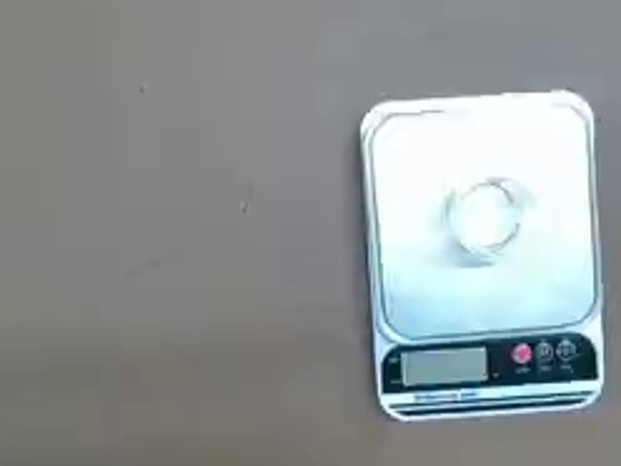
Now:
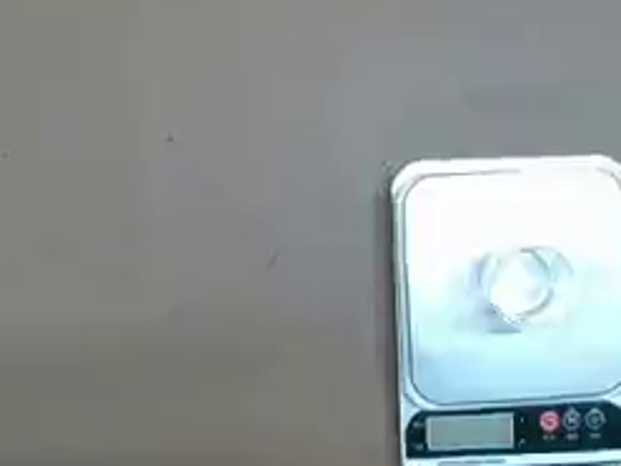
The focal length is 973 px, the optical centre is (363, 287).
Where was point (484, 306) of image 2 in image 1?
[453, 241]
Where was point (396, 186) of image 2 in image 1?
[365, 127]
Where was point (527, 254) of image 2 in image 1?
[493, 187]
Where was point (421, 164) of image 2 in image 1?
[389, 104]
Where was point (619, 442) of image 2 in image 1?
[590, 373]
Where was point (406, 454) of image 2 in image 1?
[383, 391]
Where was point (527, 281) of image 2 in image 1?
[494, 214]
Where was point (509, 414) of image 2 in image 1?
[482, 347]
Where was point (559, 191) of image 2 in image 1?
[524, 126]
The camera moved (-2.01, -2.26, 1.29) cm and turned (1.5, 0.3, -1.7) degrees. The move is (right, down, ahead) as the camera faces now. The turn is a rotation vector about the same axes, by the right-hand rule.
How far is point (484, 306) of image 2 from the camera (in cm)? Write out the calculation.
Same point in image 1: (453, 241)
Lens distortion: small
Without the rotation = (453, 241) rotated by (-1.5, -0.3, 1.7) degrees = (449, 269)
Disparity in y = 269 - 306 = -37 px
Pixels from centre = 269 - 287 = -18 px
Depth = (focal length × move down - pixels from centre × move ahead) / disparity = (973 × (-2.26) - (-18) × 1.29) / (-37) = (-2198.98 - (-23.22)) / (-37) = -2175.76 / (-37) = 58.8 cm
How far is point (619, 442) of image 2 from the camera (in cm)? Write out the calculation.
Same point in image 1: (590, 373)
Lens distortion: small
Without the rotation = (590, 373) rotated by (-1.5, -0.3, 1.7) degrees = (582, 405)
Disparity in x = 582 - 619 = -37 px
Pixels from centre = 582 - 363 = 219 px
Depth = (focal length × move right - pixels from centre × move ahead) / disparity = (973 × (-2.01) - 219 × 1.29) / (-37) = (-1955.73 - 282.51) / (-37) = -2238.24 / (-37) = 60.5 cm
